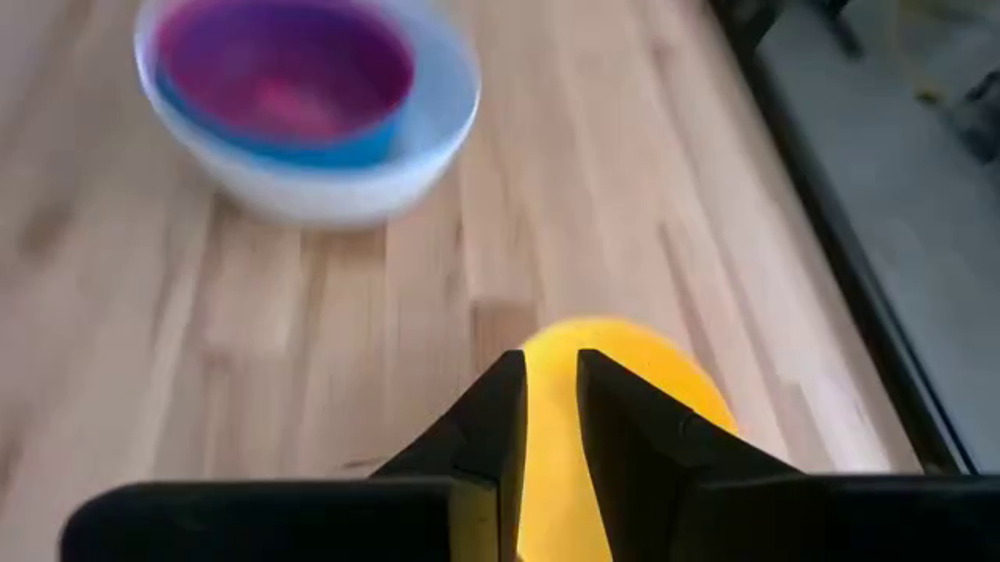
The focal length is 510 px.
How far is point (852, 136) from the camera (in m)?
1.80
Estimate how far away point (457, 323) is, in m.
0.27
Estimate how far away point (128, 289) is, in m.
0.23
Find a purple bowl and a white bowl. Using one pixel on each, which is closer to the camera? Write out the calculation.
Purple bowl: at (286, 71), depth ≈ 29.6 cm
White bowl: at (328, 197), depth ≈ 23.4 cm
Depths: 23.4 < 29.6
Closer: white bowl
